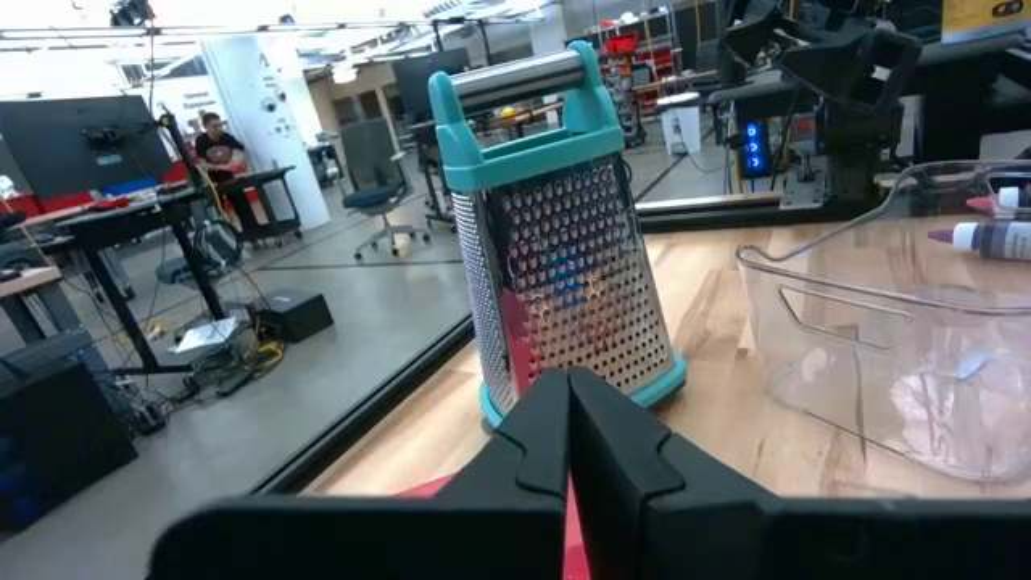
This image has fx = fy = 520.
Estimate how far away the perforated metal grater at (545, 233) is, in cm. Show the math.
Physical span ~ 11.7 cm
Endpoints: (460, 248), (635, 219)
Apparent span = sqrt((635 - 460)**2 + (248 - 219)**2) = 177 px
Distance from the camera = focal length * physical span / apparent span = 520 * 11.7 / 177 = 34.4 cm
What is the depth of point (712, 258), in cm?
62.0
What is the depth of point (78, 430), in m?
2.081
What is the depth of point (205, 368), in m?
2.849
